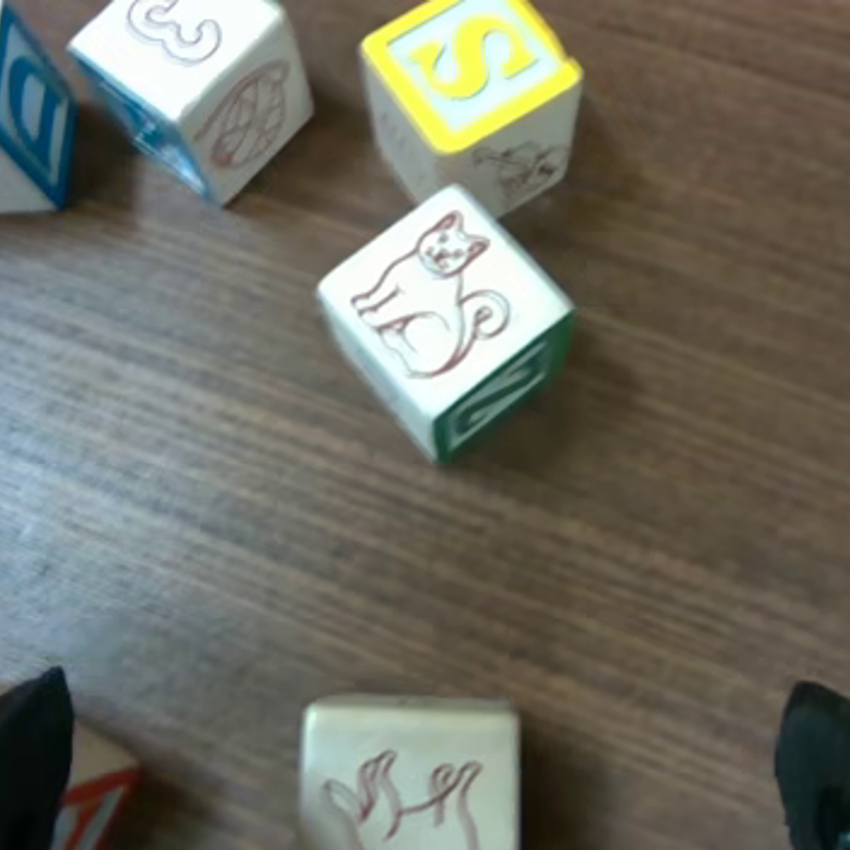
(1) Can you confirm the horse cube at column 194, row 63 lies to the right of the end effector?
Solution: no
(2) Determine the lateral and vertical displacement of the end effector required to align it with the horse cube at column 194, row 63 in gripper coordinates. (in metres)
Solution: left 0.043 m, then up 0.073 m
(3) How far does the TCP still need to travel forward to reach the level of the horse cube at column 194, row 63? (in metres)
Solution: 0.089 m
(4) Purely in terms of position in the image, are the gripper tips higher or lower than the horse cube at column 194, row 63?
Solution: lower
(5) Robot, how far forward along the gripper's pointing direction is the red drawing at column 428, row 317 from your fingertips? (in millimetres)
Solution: 52 mm
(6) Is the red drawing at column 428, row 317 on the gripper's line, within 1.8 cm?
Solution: no
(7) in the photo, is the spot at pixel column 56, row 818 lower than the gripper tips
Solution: yes
